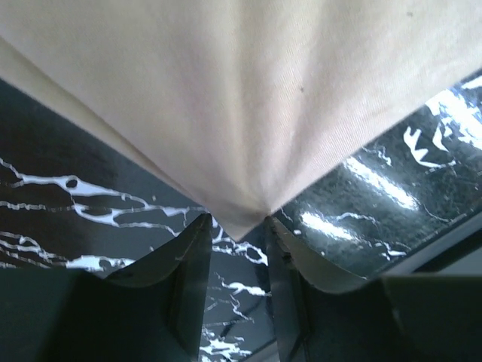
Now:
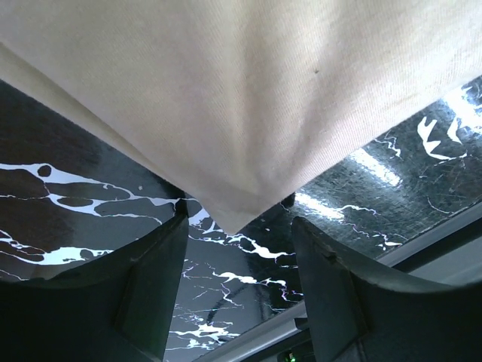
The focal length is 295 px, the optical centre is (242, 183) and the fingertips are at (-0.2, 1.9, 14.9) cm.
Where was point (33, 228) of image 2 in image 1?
[59, 238]
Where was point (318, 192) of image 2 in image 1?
[317, 201]
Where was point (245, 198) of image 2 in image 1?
[247, 205]
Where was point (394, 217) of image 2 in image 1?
[393, 225]
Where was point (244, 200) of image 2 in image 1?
[246, 208]
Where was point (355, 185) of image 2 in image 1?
[351, 194]
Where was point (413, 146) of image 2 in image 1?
[402, 155]
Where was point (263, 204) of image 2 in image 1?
[263, 211]
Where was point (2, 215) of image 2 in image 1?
[33, 225]
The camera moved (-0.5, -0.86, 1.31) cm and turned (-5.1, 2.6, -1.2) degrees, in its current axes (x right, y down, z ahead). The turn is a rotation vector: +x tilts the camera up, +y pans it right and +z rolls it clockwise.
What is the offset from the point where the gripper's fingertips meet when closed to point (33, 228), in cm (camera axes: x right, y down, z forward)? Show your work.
In image 1: (59, 238)
Lens distortion: small
With the camera's turn undone = (59, 238) rotated by (5.1, -2.6, 1.2) degrees = (41, 208)
Parallax in y = 208 - 228 = -20 px
Pixels from centre = 208 - 183 = 25 px
Depth = (focal length * move down - pixels from centre * move ahead) / parallax = (295 * (-0.86) - 25 * 1.31) / (-20) = (-253.7 - 32.75) / (-20) = -286.45 / (-20) = 14.3 cm
Right of the camera ≈ -10.3 cm
Down from the camera ≈ 2.2 cm
From the fingertips = (right, down, depth) - fingertips = (-10.3, 2.2, 14.3) - (-0.2, 1.9, 14.9) = (-10.1, 0.3, -0.6) cm
Between the fingers? no
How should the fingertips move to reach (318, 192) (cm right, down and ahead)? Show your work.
In image 1: (317, 201)
Lens distortion: small
With the camera's turn undone = (317, 201) rotated by (5.1, -2.6, 1.2) degrees = (303, 176)
Parallax in y = 176 - 192 = -16 px
Pixels from centre = 176 - 183 = -7 px
Depth = (focal length * move down - pixels from centre * move ahead) / parallax = (295 * (-0.86) - (-7) * 1.31) / (-16) = (-253.7 - (-9.17)) / (-16) = -244.53 / (-16) = 15.3 cm
Right of the camera = (x - centre x) * depth / focal length = (318 - 242) * 15.3 / 295 = 3.9 cm
Down from the camera = (y - centre y) * depth / focal length = (192 - 183) * 15.3 / 295 = 0.5 cm
From the fingertips = (right, down, depth) - fingertips = (3.9, 0.5, 15.3) - (-0.2, 1.9, 14.9) = (4.1, -1.4, 0.4) cm
Between the fingers? maybe
